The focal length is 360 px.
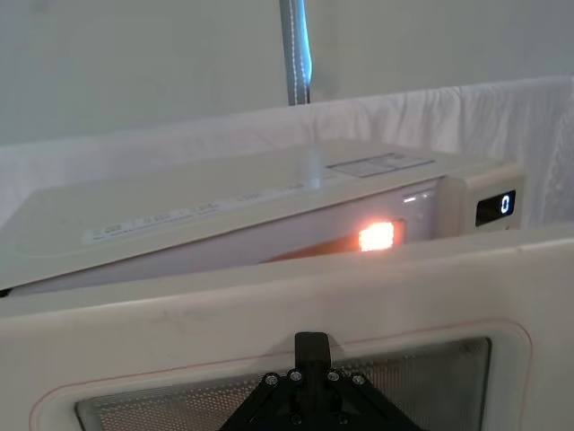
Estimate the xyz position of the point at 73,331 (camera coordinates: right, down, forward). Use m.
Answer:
(-0.100, 0.054, 0.163)

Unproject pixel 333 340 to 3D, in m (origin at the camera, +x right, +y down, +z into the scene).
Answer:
(0.022, 0.061, 0.175)

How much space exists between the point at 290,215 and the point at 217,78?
0.62 metres

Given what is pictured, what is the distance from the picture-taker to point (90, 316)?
6.42 inches

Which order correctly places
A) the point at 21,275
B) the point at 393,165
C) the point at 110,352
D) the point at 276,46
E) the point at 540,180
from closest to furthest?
the point at 110,352 < the point at 21,275 < the point at 393,165 < the point at 276,46 < the point at 540,180

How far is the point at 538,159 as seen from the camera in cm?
89.9

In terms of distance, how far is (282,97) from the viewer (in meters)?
0.84

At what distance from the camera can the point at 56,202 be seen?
34.4 cm

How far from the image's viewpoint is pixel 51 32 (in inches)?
25.00

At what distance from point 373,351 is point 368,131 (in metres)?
0.54

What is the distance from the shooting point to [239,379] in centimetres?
17.6

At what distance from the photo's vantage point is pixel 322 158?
16.91 inches

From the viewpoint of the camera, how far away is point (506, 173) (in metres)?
0.31

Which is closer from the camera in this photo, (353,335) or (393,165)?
(353,335)

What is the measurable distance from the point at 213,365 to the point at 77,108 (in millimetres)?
690

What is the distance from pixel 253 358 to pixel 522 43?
136.4 cm

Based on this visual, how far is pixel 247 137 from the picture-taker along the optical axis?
0.57m

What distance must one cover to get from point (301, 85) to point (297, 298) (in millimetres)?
755

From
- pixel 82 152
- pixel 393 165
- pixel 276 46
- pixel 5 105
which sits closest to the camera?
pixel 393 165

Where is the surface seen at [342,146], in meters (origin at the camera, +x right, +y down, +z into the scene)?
(0.073, -0.096, 0.490)

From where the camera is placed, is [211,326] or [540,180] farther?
[540,180]

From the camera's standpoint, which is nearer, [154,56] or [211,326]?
[211,326]

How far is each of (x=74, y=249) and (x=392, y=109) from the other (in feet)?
2.00
